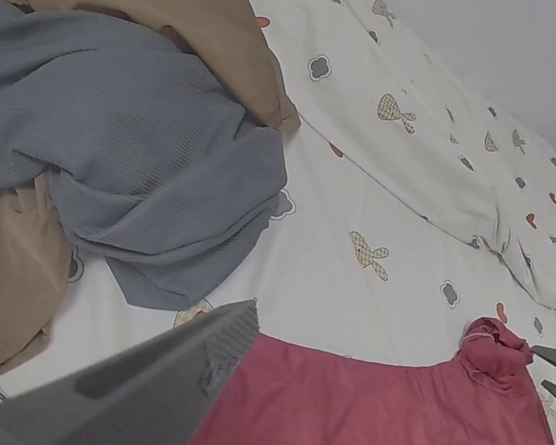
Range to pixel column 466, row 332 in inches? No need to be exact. 22 in.
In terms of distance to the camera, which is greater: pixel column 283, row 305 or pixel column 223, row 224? Pixel column 283, row 305.
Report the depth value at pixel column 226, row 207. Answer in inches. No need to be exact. 13 in.
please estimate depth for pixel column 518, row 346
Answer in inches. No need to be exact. 21 in.
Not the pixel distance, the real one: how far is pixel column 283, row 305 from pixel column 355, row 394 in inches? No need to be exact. 5 in.
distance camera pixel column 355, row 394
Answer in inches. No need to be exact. 17 in.
